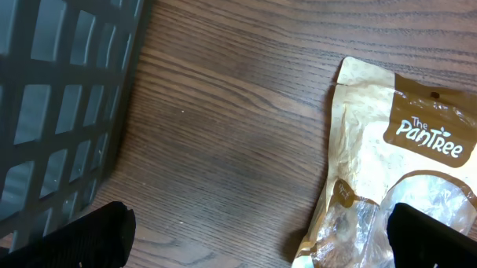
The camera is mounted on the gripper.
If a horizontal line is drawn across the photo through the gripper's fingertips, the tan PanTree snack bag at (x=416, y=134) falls above it.
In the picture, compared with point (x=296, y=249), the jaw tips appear higher.
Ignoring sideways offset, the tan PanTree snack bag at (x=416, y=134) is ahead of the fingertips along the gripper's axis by 0.100 m.
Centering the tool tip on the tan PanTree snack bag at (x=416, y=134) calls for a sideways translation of 0.126 m to the right.
